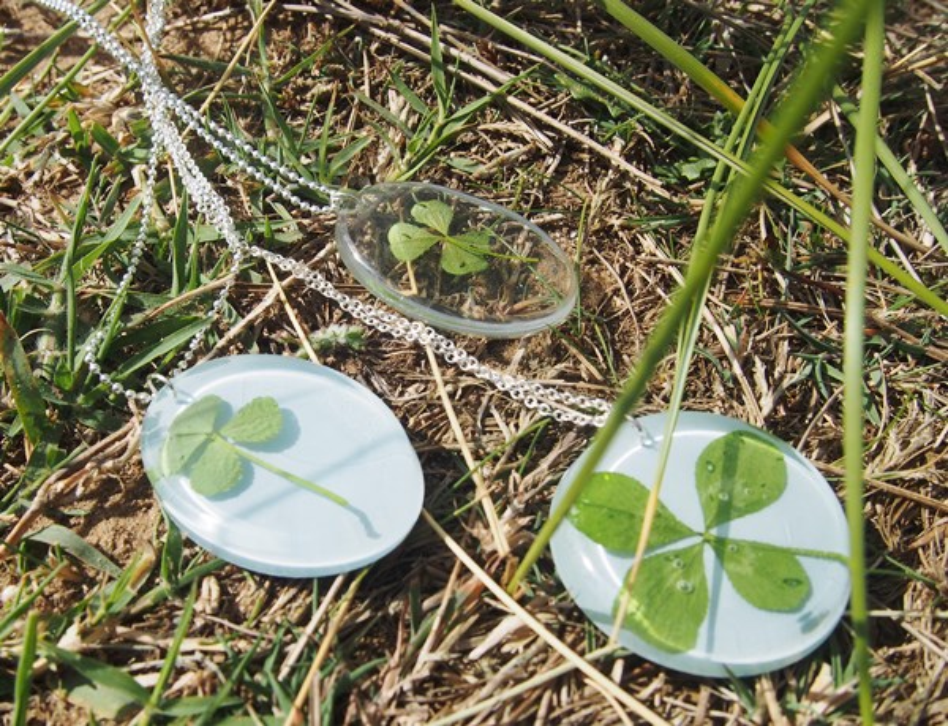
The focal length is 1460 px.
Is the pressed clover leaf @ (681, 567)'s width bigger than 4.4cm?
no

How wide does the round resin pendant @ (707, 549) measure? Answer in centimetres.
3.1

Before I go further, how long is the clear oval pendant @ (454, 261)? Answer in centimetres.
2.8

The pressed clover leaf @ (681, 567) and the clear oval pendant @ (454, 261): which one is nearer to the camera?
pressed clover leaf

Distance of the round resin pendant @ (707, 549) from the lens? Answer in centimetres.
14.5

